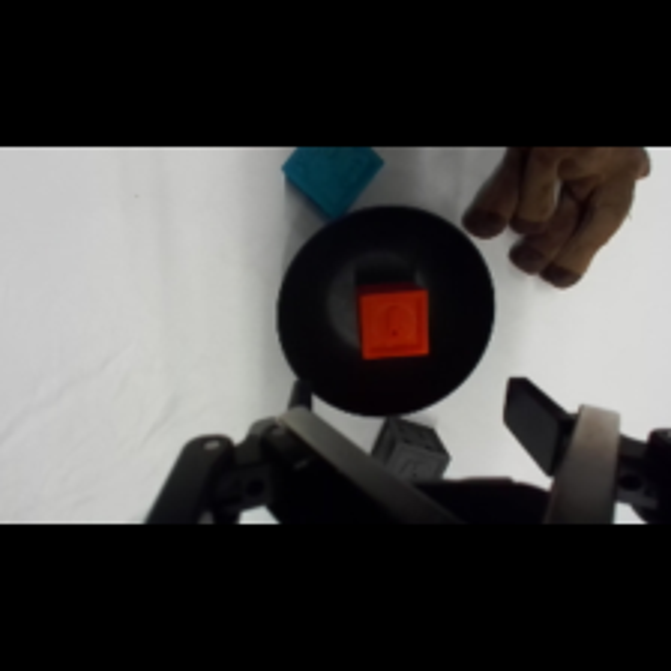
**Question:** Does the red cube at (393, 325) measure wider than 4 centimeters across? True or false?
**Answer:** True

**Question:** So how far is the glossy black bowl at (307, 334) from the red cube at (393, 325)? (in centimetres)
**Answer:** About 8 centimeters

